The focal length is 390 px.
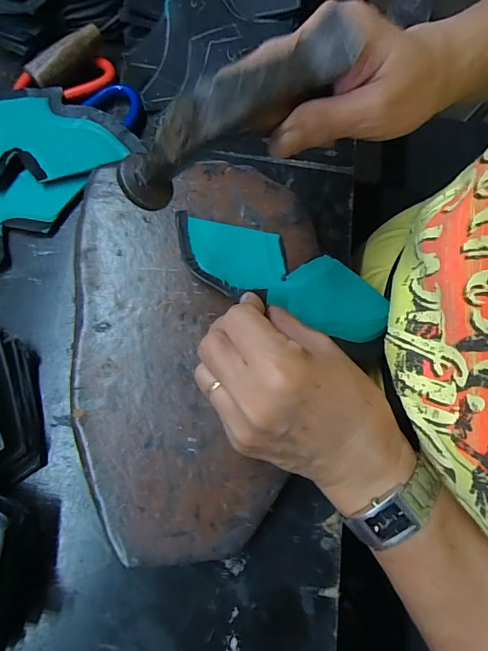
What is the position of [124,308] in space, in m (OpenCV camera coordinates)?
(-0.081, -0.012, 0.266)

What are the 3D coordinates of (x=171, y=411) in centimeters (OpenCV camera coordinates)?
(-4.5, 5.4, 24.6)

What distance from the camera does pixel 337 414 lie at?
19.4 cm

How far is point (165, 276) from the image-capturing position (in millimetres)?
274

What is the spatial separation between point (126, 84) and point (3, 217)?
15.2 cm

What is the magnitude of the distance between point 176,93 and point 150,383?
10.02 inches

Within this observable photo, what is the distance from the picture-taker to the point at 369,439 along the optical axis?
0.203 meters

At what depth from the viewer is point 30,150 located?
305 millimetres

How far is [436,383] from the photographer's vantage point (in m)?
0.212

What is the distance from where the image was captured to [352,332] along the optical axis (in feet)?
0.871

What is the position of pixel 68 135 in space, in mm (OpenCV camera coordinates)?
(-138, -149, 308)

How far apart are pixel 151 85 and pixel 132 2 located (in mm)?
66

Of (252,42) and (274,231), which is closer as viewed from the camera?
(274,231)

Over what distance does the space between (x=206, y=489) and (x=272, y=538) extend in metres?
0.055

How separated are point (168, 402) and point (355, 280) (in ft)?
0.507

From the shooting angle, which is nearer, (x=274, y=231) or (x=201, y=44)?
(x=274, y=231)

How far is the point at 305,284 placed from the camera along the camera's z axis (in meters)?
0.273

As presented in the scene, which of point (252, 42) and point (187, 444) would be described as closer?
point (187, 444)

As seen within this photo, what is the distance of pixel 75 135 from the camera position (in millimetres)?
308

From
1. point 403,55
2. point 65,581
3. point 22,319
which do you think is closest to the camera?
point 403,55

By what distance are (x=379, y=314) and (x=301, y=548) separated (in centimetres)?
16.2

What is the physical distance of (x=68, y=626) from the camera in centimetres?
22.6

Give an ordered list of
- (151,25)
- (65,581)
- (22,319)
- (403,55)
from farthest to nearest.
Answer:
(151,25) → (22,319) → (65,581) → (403,55)
